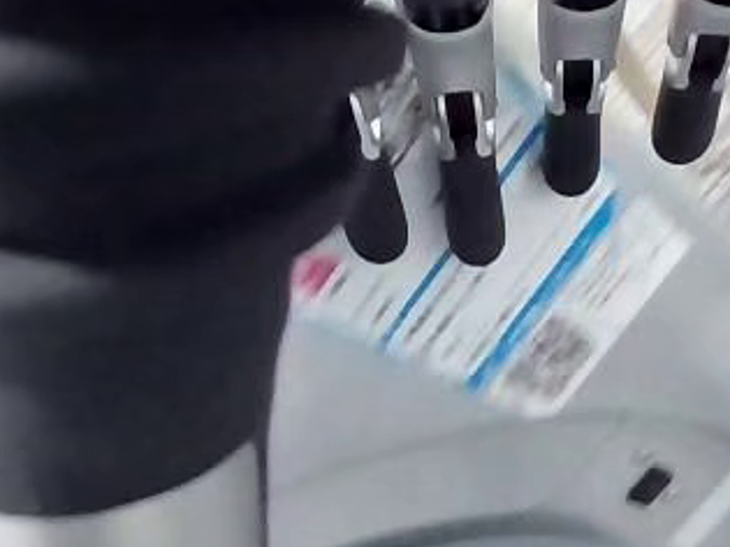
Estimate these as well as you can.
Is the spot at column 566, row 212 more than 80 mm from where the picture was taken?
Answer:
yes
Is the spot at column 694, row 434 more than 580 mm from where the picture was taken?
Answer:
no
Is the spot at column 631, row 469 more than 580 mm from where the picture was taken?
Answer:
no
